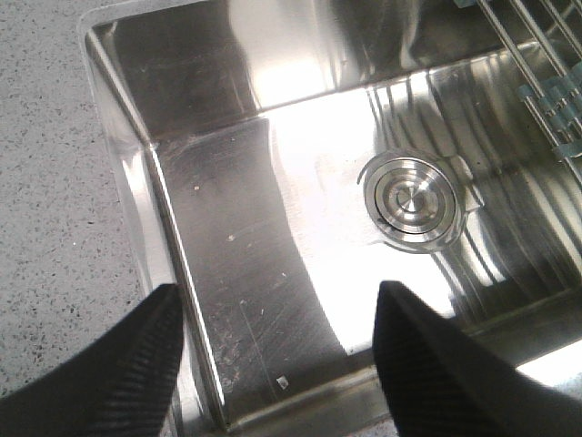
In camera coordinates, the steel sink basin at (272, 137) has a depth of 53.7 cm.
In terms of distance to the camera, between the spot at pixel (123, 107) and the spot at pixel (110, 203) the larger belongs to the spot at pixel (123, 107).
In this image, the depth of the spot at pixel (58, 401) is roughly 6.6 cm.
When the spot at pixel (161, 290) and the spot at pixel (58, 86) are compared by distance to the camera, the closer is the spot at pixel (161, 290).
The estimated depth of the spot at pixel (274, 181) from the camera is 48.8 cm.
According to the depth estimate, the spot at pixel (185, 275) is 30.8 cm from the camera.
